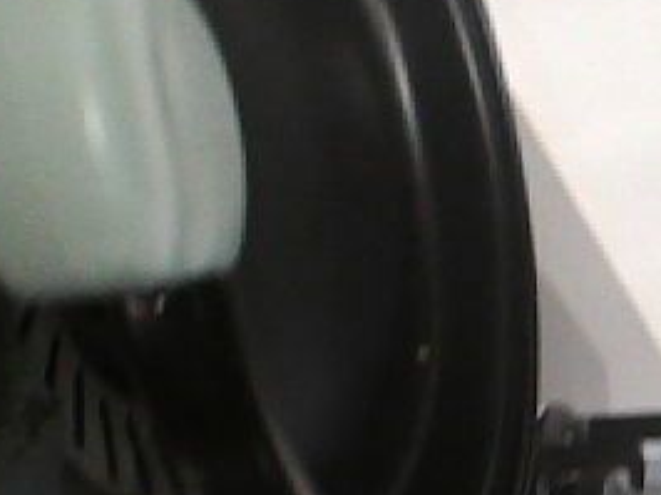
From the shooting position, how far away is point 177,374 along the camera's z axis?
6.69 inches

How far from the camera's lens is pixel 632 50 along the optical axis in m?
0.654

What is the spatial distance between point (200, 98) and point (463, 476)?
17.5cm

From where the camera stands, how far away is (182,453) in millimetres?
181

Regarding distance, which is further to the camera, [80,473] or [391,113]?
[391,113]

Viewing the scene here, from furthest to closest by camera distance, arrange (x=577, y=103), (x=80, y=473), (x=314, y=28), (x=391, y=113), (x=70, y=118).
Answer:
(x=577, y=103) > (x=391, y=113) > (x=314, y=28) > (x=80, y=473) > (x=70, y=118)

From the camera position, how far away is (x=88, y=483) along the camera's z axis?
0.220 meters

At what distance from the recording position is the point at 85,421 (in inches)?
8.62

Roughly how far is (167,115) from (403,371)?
0.651 feet

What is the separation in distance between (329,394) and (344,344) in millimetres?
13

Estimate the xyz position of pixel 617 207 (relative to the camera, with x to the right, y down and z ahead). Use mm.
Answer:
(197, -27, 825)

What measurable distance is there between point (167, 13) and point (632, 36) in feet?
1.882

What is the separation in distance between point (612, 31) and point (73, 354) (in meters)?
0.483

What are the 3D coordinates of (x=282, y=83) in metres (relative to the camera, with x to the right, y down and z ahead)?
(-0.010, -0.036, 0.263)

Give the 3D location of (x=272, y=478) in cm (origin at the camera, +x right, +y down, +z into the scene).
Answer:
(-0.8, 3.2, 17.2)

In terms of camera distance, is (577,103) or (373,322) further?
(577,103)

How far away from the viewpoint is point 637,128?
2.388 feet

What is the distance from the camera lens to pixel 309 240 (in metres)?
0.266

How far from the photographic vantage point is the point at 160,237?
0.087 metres

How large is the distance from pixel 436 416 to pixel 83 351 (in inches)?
3.68

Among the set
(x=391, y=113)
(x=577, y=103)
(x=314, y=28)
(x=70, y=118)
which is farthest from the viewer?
(x=577, y=103)

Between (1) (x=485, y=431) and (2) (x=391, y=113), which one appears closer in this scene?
(1) (x=485, y=431)

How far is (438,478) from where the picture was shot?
0.270 m
